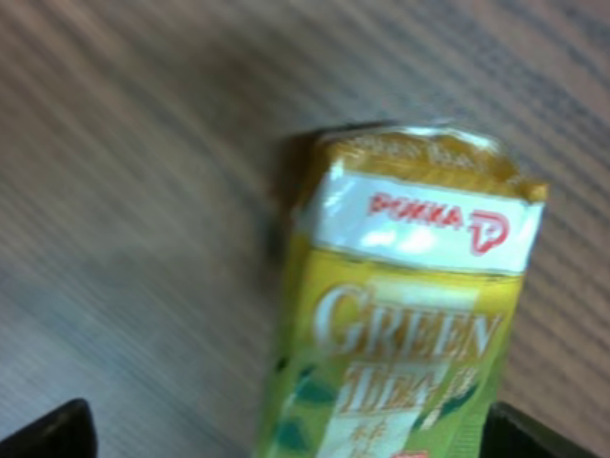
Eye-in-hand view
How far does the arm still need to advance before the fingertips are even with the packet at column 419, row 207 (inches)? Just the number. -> 0.9
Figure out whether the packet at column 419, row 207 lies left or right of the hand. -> right
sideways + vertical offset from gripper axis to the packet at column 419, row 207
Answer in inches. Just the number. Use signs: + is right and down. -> [1.1, -1.5]
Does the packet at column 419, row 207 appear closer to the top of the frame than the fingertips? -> yes
